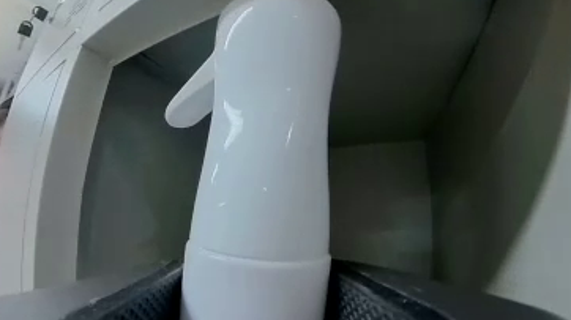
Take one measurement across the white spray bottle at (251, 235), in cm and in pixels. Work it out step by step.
Real size ≈ 4.8 cm
Edges: (192, 233), (329, 239)
Apparent size = sqrt((329 - 192)^2 + (239 - 233)^2) = 137 px
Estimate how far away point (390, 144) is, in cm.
38.7
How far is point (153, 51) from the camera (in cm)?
18.7
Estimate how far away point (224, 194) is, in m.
0.074
